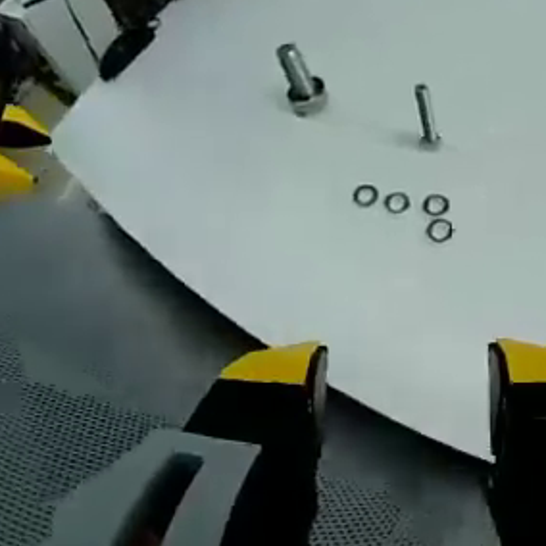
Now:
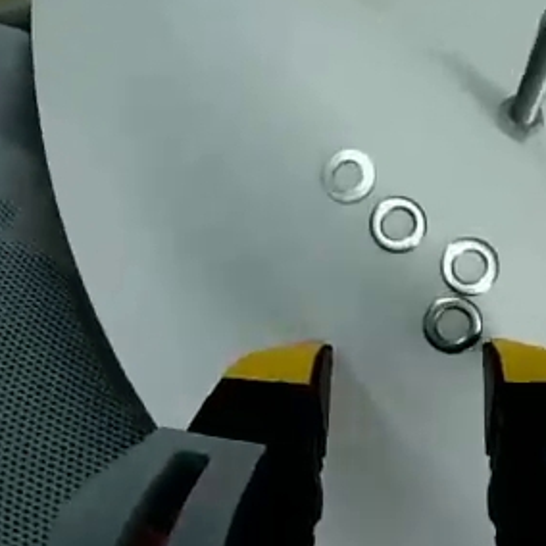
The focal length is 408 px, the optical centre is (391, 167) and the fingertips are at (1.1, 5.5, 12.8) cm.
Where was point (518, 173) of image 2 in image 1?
[439, 165]
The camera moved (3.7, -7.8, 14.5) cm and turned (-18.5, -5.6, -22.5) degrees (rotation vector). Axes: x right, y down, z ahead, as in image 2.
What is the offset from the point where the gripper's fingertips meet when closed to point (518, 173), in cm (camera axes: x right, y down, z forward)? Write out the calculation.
Match in image 1: (439, 165)
Lens distortion: small
With the camera's turn undone = (439, 165) rotated by (18.5, 5.6, 22.5) degrees = (506, 59)
Shift in y = 59 − 173 = -114 px
Pixels from centre = 59 − 167 = -108 px
Depth = (focal length × move down − pixels from centre × move ahead) ÷ shift = (408 × (-7.8) − (-108) × 14.5) ÷ (-114) = (-3182.4 − (-1566)) ÷ (-114) = -1616.4 ÷ (-114) = 14.2 cm
Right of the camera = (x − centre x) × depth ÷ focal length = (518 − 391) × 14.2 ÷ 408 = 4.4 cm
Down from the camera = (y − centre y) × depth ÷ focal length = (173 − 167) × 14.2 ÷ 408 = 0.2 cm
Offset = (right, down, depth) − fingertips = (4.4, 0.2, 14.2) − (1.1, 5.5, 12.8) = (3.3, -5.3, 1.4) cm
If I closed now, would that point be between the fingertips? no
